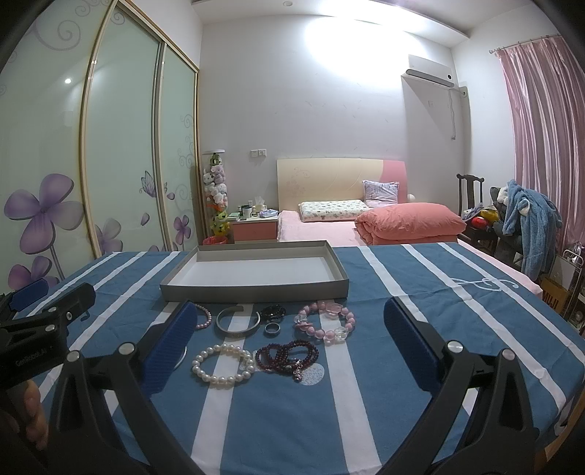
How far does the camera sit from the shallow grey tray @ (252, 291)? 1.1 ft
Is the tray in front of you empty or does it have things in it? The tray is empty.
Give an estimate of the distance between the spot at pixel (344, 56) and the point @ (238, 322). 9.3 ft
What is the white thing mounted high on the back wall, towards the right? An air conditioner
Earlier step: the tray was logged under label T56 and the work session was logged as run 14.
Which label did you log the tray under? I logged the tray under label T56.
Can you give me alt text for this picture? Bracelets and a shallow tray lie on a blue and white striped cloth in a bedroom, with my black gripper fingers in the foreground.
